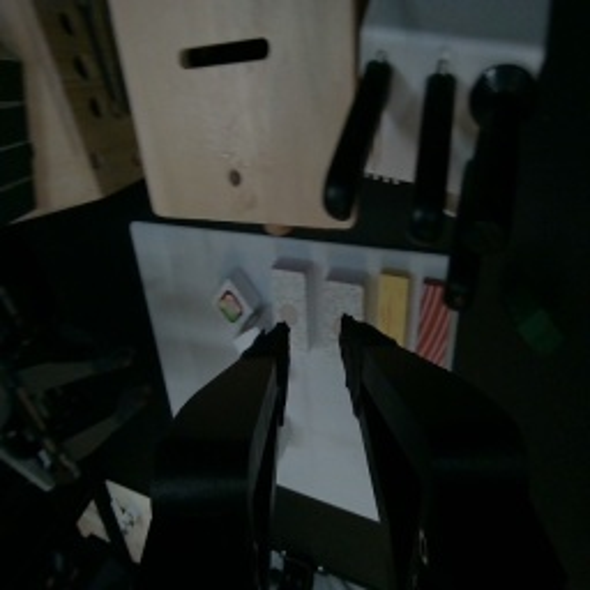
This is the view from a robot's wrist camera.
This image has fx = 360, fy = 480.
Along the camera's viewing axis, the spot at x=282, y=263 is 345mm out.
The distance between the lens and the cleaver @ x=358, y=139 is 138mm.
The spot at x=289, y=303 appears at a camera distance of 345mm.
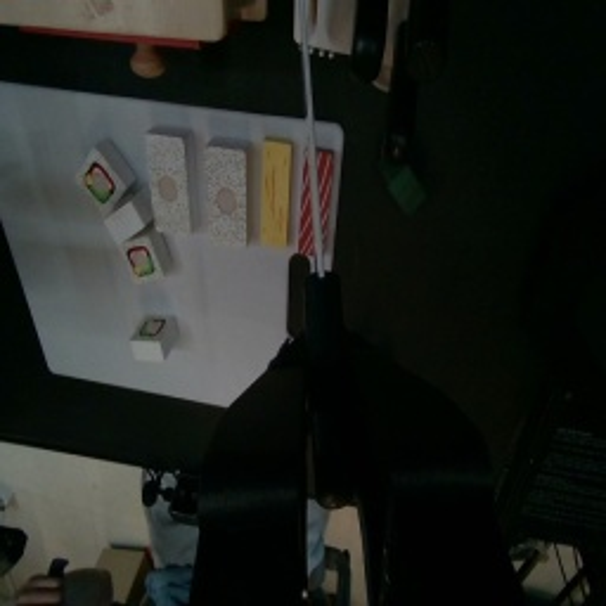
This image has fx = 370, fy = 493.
Along the camera's viewing axis, the white mat @ x=72, y=216 is 379mm out.
The distance between the lens and the spot at x=581, y=503 is 451mm.
The spot at x=510, y=100 appears at a camera distance of 285mm.
